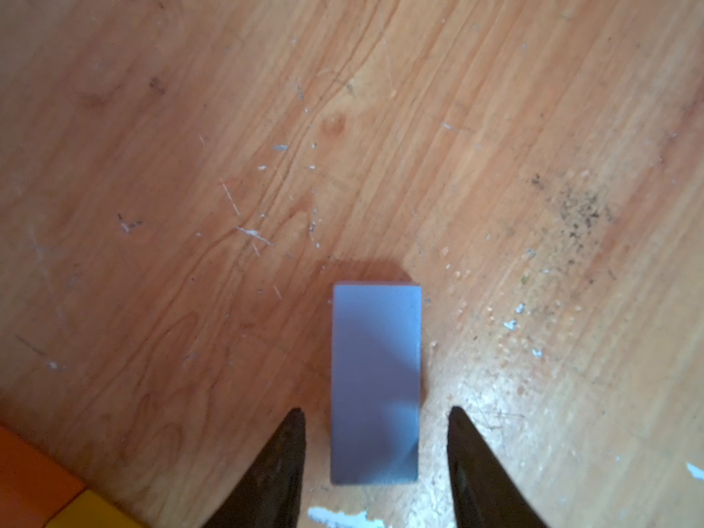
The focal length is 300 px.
### Is the camera more than 14cm away from the surface at (183,98)?
No.

### How far does the camera sit from the surface at (631,168) in cm? No need to be exact.
11cm.

### I need the actual distance from the surface at (154,433) to the surface at (519,221), not the on-screen one. I need it in cm. No need to be exact.
15cm.

